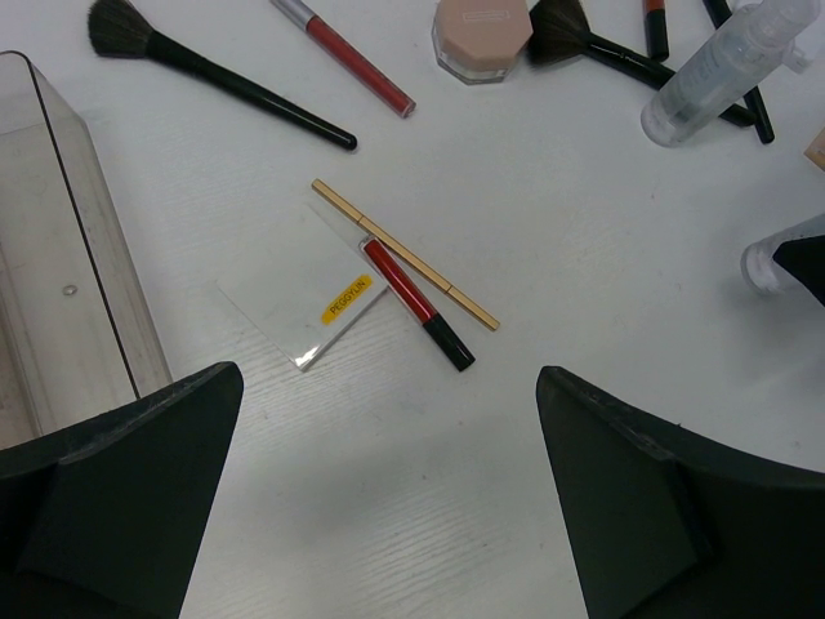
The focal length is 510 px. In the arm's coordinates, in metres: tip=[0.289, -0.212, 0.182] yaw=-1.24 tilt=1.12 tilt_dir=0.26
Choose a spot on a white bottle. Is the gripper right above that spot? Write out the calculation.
White bottle: pixel (754, 39)
Where the gripper would land: (360, 407)
Gap right in the picture: about 0.206 m
Gap up in the picture: about 0.197 m
Picture right, in the arm's axes = (cos(yaw), sin(yaw)) = (cos(-1.24), sin(-1.24)) = (0.325, -0.946)
Picture up, in the arm's axes = (-sin(yaw), cos(yaw)) = (0.946, 0.325)
Move = gap right * picture right + gap up * picture up = 0.206 * (0.325, -0.946) + 0.197 * (0.946, 0.325) = (0.253, -0.131) m
Target = tip + move = (0.289, -0.212) + (0.253, -0.131) = (0.542, -0.343) m
Distance to move = sqrt(0.253^2 + (-0.131)^2) = 0.285 m
Lined up (within 0.02 m)? 0.285 >= 0.02, so no
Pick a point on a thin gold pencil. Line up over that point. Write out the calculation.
Thin gold pencil: pixel (319, 186)
Where the gripper would land: (360, 407)
Gap right in the picture: about -0.032 m
Gap up in the picture: about 0.139 m
Picture right, in the arm's axes = (cos(yaw), sin(yaw)) = (cos(-1.24), sin(-1.24)) = (0.325, -0.946)
Picture up, in the arm's axes = (-sin(yaw), cos(yaw)) = (0.946, 0.325)
Move = gap right * picture right + gap up * picture up = -0.032 * (0.325, -0.946) + 0.139 * (0.946, 0.325) = (0.121, 0.075) m
Target = tip + move = (0.289, -0.212) + (0.121, 0.075) = (0.410, -0.137) m
Distance to move = sqrt(0.121^2 + 0.075^2) = 0.142 m
Lined up to begin with (within 0.02 m)? 0.142 >= 0.02, so no
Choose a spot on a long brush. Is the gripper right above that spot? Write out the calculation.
Long brush: pixel (121, 32)
Where the gripper would land: (360, 407)
Gap right in the picture: about -0.161 m
Gap up in the picture: about 0.232 m
Picture right, in the arm's axes = (cos(yaw), sin(yaw)) = (cos(-1.24), sin(-1.24)) = (0.325, -0.946)
Picture up, in the arm's axes = (-sin(yaw), cos(yaw)) = (0.946, 0.325)
Move = gap right * picture right + gap up * picture up = -0.161 * (0.325, -0.946) + 0.232 * (0.946, 0.325) = (0.167, 0.228) m
Target = tip + move = (0.289, -0.212) + (0.167, 0.228) = (0.456, 0.016) m
Distance to move = sqrt(0.167^2 + 0.228^2) = 0.283 m
Lined up (within 0.02 m)? 0.283 >= 0.02, so no
